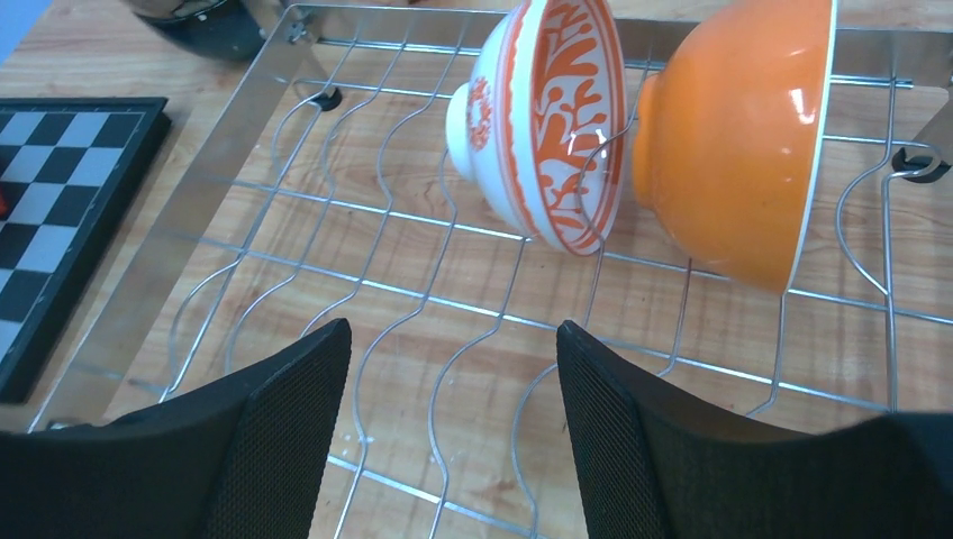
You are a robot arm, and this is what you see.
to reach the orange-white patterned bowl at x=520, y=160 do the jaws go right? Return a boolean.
true
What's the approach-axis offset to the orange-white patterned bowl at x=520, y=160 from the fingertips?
5.6cm
